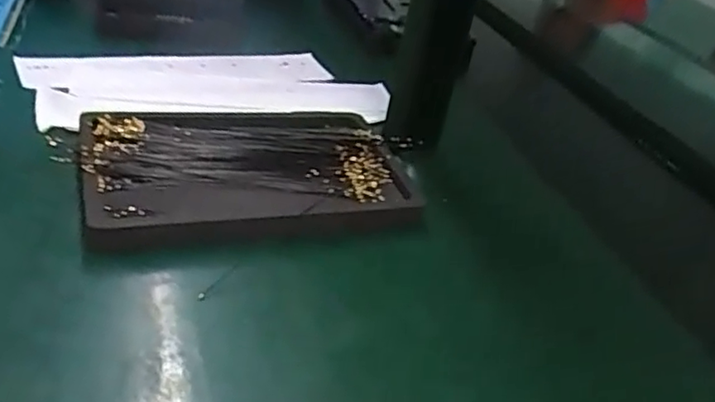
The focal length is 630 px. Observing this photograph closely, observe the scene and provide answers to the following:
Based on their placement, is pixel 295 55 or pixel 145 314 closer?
pixel 145 314

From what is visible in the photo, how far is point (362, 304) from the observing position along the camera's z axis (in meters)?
0.418

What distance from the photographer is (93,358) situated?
1.113ft

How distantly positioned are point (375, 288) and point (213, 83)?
0.328 m

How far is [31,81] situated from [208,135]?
196 mm

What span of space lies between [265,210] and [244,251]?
0.036m

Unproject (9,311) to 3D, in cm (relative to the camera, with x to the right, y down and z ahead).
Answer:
(-19.8, 6.3, 35.7)

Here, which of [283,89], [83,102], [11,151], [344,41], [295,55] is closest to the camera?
[11,151]

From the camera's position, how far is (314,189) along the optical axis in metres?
0.492

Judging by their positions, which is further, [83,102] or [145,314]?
[83,102]

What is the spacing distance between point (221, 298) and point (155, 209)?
88 mm

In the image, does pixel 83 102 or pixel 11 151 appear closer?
pixel 11 151

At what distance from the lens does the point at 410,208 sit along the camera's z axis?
19.02 inches

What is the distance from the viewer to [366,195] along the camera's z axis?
496 millimetres

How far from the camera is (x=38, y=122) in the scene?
0.520 metres

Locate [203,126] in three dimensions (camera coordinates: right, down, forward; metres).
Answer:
(-0.131, -0.064, 0.536)

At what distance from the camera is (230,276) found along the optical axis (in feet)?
1.344

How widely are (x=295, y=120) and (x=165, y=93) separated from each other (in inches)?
5.35

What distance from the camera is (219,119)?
547mm

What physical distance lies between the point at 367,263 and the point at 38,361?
213 mm

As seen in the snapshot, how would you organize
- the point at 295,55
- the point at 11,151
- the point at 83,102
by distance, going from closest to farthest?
the point at 11,151 < the point at 83,102 < the point at 295,55

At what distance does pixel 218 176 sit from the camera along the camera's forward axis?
48.6 cm

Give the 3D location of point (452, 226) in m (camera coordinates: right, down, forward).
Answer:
(0.075, 0.020, 0.499)
